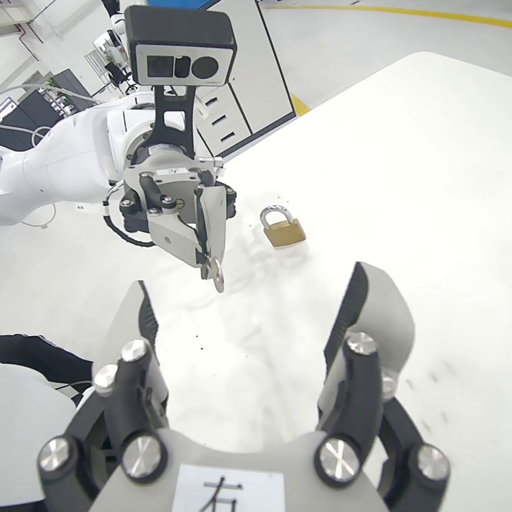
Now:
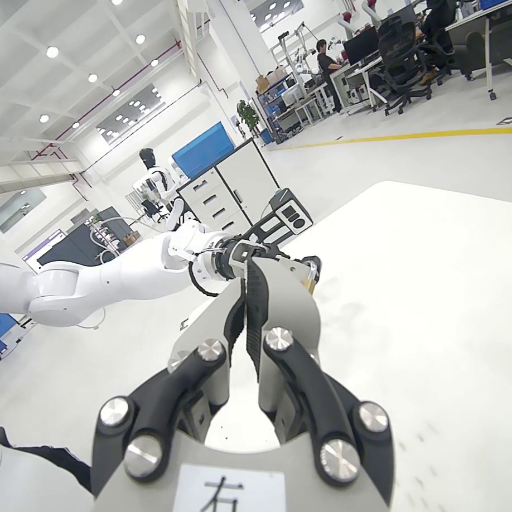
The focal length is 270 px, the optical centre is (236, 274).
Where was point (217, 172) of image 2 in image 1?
hidden
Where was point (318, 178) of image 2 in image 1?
[325, 52]
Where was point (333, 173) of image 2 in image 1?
[344, 48]
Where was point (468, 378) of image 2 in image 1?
[504, 313]
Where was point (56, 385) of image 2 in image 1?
[29, 275]
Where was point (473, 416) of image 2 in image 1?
[503, 358]
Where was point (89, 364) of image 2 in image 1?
[61, 256]
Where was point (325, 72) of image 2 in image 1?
out of view
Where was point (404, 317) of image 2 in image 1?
[431, 229]
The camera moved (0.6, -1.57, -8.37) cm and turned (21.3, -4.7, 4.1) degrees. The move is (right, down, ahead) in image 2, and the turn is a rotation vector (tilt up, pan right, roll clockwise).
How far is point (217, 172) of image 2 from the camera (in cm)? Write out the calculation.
In image 1: hidden, so can't triangulate
Estimated depth ≈ 189.3 cm
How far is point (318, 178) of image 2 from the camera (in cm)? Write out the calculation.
In image 1: (325, 52)
Lens distortion: small
With the camera's turn undone = (325, 52) rotated by (-21.3, 4.7, -4.1) degrees = (320, 177)
Disparity in x = 320 - 318 = 2 px, too small to triangulate
Estimated depth ≈ 321.5 cm
